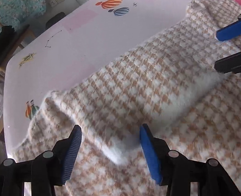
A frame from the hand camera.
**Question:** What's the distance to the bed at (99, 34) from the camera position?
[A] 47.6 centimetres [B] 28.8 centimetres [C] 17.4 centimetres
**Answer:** B

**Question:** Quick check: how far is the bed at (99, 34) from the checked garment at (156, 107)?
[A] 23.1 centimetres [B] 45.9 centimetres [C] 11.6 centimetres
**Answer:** A

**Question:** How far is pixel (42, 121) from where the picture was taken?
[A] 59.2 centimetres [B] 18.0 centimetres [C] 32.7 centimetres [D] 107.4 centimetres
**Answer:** B

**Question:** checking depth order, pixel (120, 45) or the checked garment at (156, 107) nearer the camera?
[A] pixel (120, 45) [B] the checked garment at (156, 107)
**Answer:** B

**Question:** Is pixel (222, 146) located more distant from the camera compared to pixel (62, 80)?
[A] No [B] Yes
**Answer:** A

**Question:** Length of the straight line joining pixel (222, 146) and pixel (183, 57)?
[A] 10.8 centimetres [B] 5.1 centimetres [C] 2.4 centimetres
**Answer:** A

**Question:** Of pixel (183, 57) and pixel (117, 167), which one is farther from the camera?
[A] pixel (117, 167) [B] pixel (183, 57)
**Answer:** B

